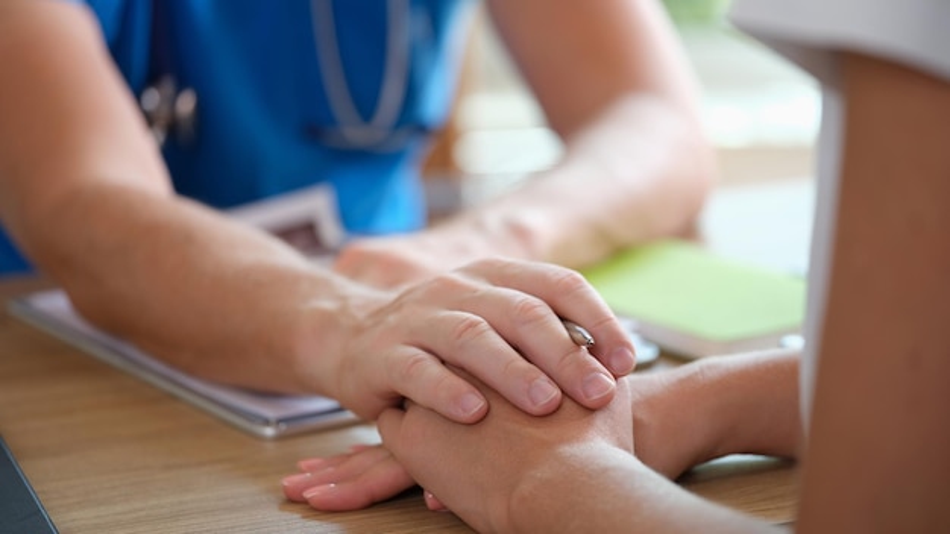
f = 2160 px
I wonder if the green notebook at pixel (700, 299) is further away from the camera than pixel (891, 201). Yes or no? Answer: Yes
Along the viewing direction, how far away is the document on desk at pixel (181, 384)? Answer in a sentence. Answer: It's 1.44 m away.
how far between the document on desk at pixel (181, 384) and the green notebook at pixel (700, 299)
Tell me briefly. Answer: 0.38 m
Depth of pixel (225, 392) from the viewer? Tell me briefly. Answer: 1.42 m, roughly.
